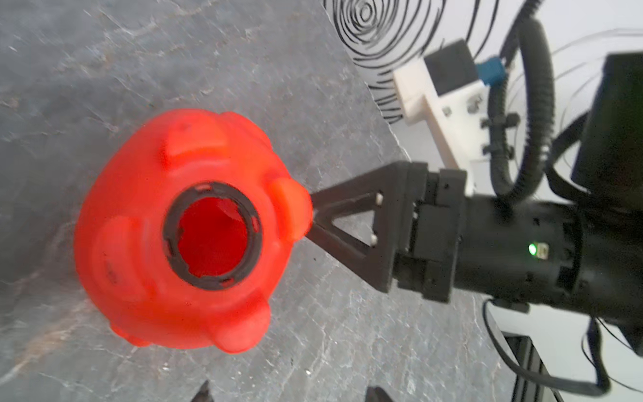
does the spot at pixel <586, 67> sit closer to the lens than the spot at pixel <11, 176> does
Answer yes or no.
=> no
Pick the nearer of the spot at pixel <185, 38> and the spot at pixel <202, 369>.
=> Of the spot at pixel <185, 38> and the spot at pixel <202, 369>, the lower depth value goes to the spot at pixel <202, 369>.
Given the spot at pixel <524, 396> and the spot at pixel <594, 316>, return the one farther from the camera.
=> For the spot at pixel <524, 396> versus the spot at pixel <594, 316>, the deeper object is the spot at pixel <524, 396>.
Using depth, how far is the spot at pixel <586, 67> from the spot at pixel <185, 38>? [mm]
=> Measured in 3D, the distance from the spot at pixel <586, 67> to the spot at pixel <185, 38> is 405 millimeters.
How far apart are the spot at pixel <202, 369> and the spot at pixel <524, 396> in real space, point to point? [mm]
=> The actual distance between the spot at pixel <202, 369> and the spot at pixel <524, 396> is close to 460 millimeters.
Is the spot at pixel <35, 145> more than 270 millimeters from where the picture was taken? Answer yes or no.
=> no
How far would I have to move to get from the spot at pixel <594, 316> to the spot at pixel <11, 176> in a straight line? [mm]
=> The spot at pixel <11, 176> lies at a distance from the spot at pixel <594, 316> of about 321 millimeters.
